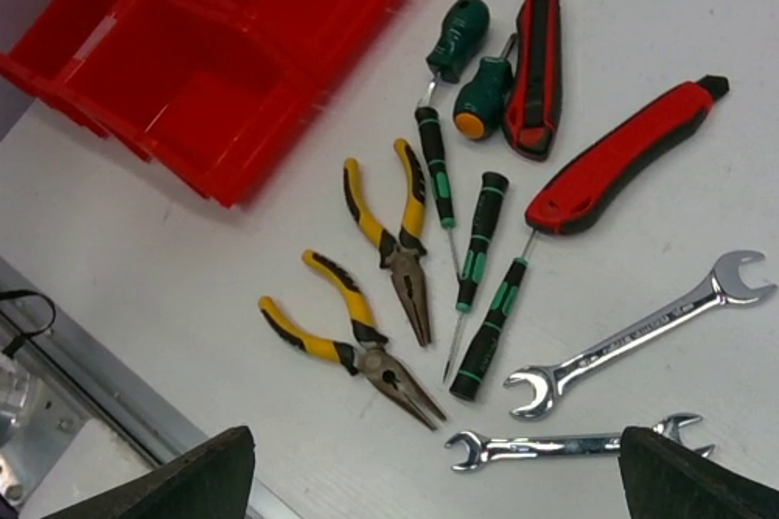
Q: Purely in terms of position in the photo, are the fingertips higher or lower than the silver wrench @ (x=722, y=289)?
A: Lower
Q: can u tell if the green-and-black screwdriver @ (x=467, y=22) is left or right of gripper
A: Right
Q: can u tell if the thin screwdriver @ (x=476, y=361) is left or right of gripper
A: Right
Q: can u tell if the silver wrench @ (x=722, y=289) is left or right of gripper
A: Right
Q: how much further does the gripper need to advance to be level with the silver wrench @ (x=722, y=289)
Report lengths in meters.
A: 0.178 m
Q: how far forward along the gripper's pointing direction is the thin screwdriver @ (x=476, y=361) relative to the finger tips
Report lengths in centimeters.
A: 16.1 cm
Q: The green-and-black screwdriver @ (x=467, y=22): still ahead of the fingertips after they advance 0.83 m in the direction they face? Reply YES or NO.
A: NO
